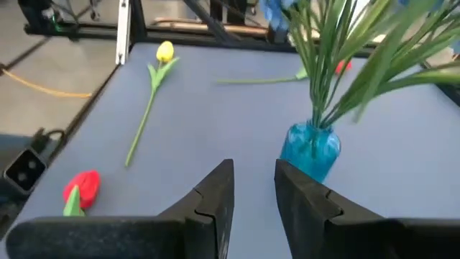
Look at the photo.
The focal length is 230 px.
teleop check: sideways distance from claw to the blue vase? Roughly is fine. 76 mm right
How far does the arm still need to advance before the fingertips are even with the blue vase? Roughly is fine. About 140 mm
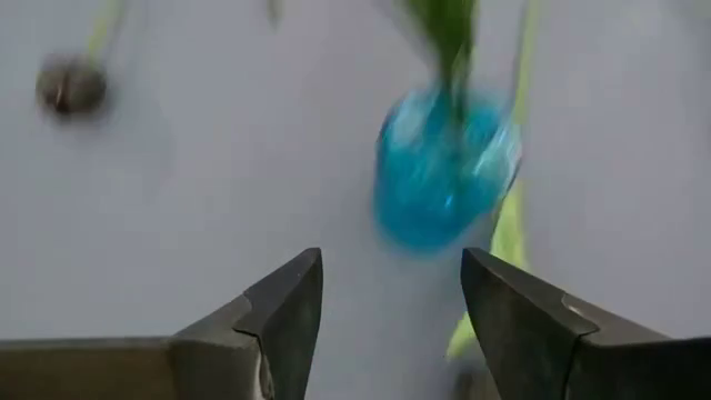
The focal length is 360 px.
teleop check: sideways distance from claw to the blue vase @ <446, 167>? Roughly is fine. 27 mm right
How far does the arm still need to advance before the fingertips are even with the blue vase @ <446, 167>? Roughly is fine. About 53 mm
